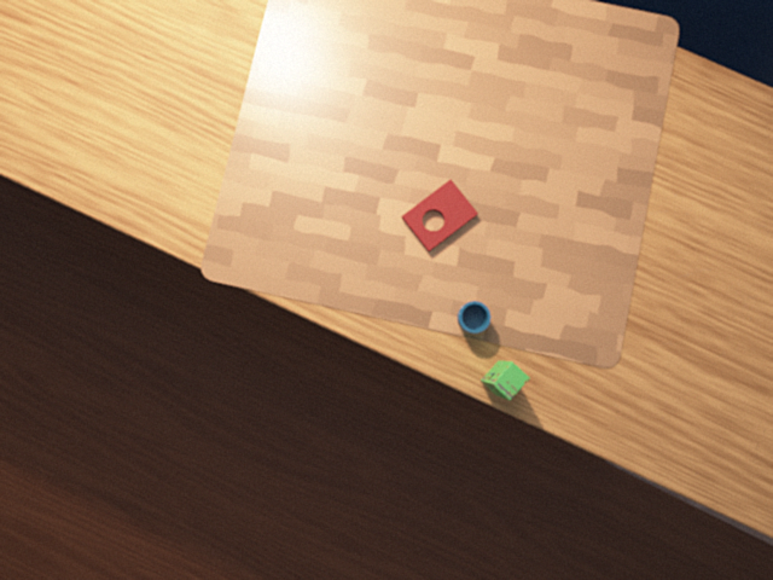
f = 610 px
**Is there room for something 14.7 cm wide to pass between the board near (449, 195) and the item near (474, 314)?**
no

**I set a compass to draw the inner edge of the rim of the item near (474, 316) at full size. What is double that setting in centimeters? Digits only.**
3.0

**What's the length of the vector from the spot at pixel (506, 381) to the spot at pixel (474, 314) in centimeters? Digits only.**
11.0

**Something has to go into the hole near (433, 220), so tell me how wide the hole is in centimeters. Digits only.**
2.7

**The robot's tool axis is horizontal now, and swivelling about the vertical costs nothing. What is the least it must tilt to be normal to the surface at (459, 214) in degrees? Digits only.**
90

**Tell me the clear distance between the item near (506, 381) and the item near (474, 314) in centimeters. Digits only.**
4.1

